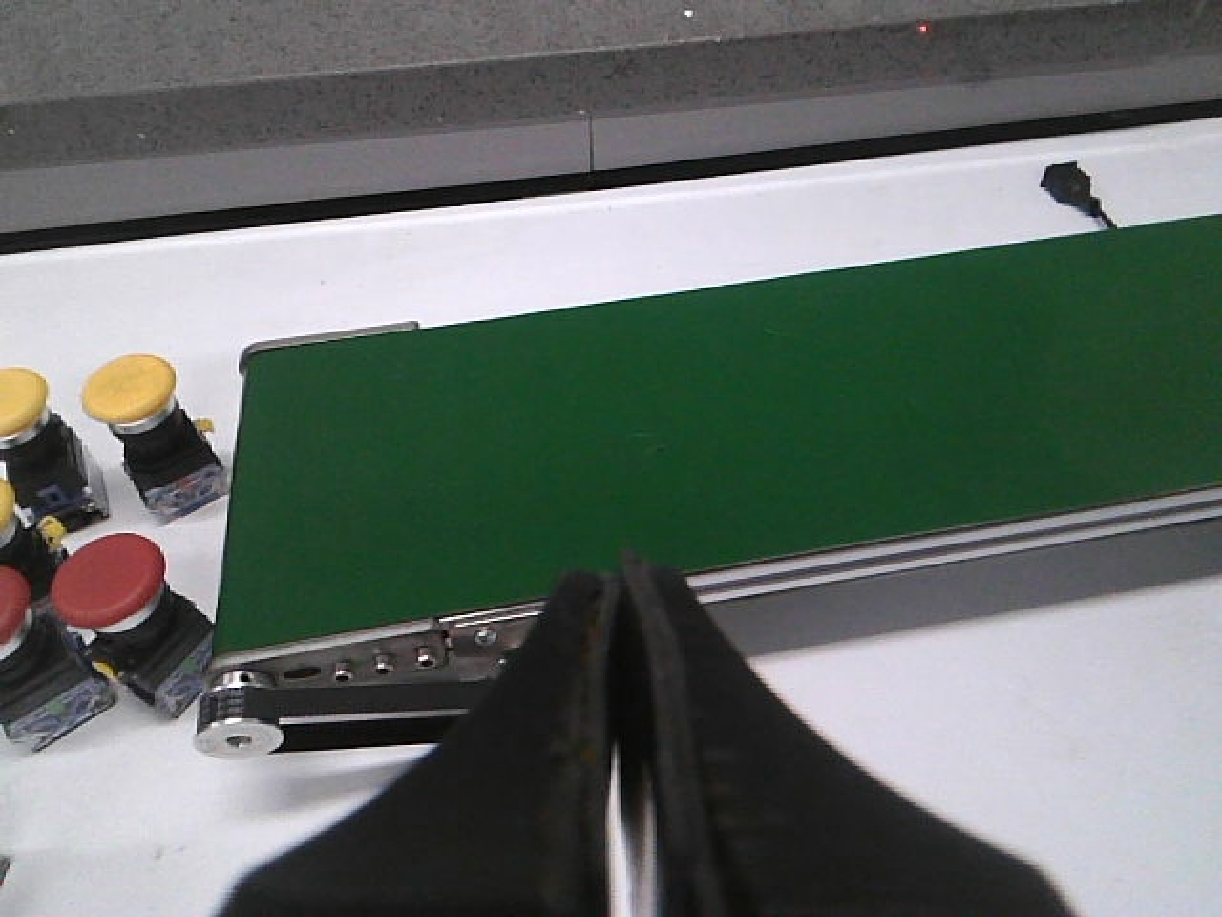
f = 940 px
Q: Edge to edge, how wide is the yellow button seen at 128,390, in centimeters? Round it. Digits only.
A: 4
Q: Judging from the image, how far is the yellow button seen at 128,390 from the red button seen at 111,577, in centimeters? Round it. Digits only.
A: 10
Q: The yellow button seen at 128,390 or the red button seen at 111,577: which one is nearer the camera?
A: red button
